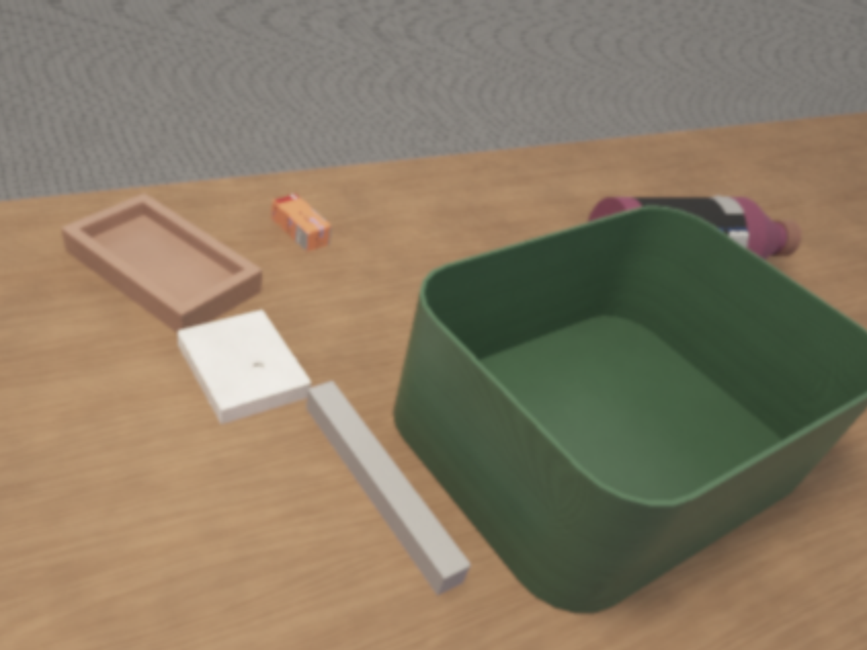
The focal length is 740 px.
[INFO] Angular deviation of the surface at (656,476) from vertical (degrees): 90
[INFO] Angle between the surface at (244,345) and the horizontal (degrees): 0
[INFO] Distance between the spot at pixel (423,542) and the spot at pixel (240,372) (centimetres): 16.2
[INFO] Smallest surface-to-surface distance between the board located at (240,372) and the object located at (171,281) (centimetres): 0.7
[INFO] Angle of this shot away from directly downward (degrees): 51
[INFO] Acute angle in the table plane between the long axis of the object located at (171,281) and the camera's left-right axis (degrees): 36
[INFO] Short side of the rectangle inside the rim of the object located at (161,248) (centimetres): 5.8
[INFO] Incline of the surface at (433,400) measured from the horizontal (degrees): 90
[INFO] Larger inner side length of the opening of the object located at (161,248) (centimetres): 11.3
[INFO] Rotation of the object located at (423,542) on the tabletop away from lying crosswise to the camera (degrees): 55
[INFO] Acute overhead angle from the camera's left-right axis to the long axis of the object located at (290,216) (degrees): 49
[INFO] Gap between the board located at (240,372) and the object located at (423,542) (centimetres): 0.8
